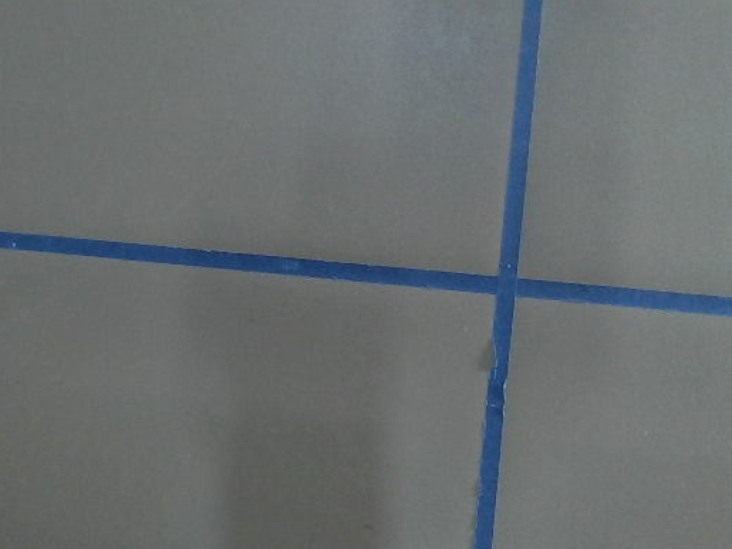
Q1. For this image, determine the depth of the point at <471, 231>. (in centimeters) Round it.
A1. 36

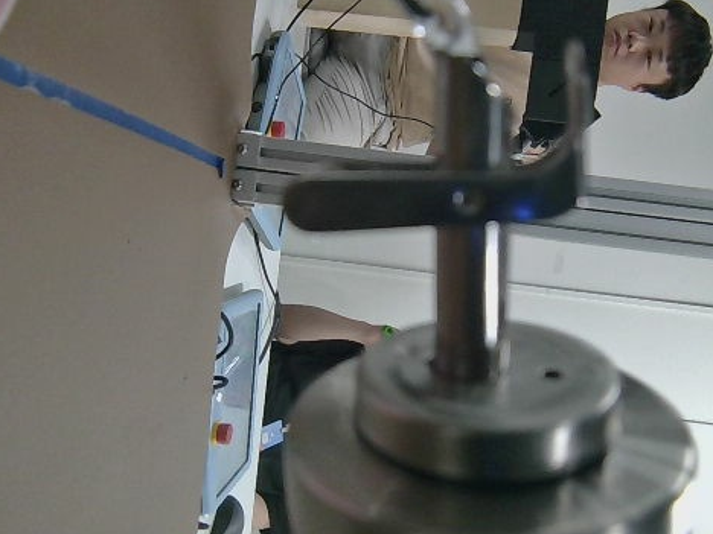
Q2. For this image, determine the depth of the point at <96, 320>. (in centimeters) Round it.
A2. 43

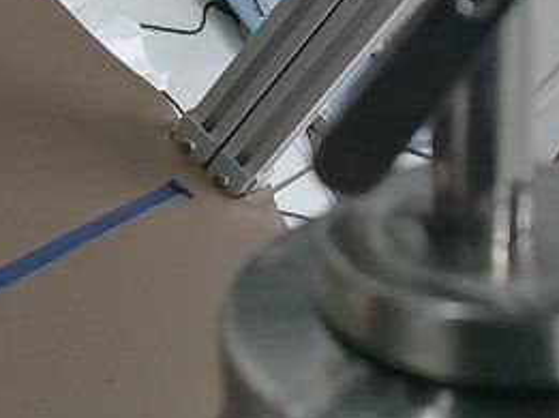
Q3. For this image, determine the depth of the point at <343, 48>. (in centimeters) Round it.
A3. 60

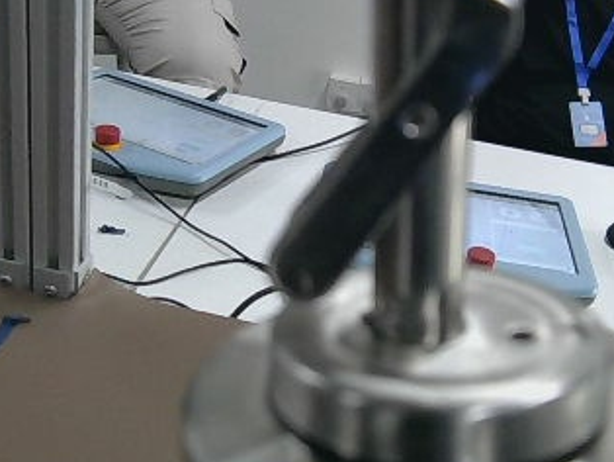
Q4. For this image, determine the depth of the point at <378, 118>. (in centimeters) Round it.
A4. 15

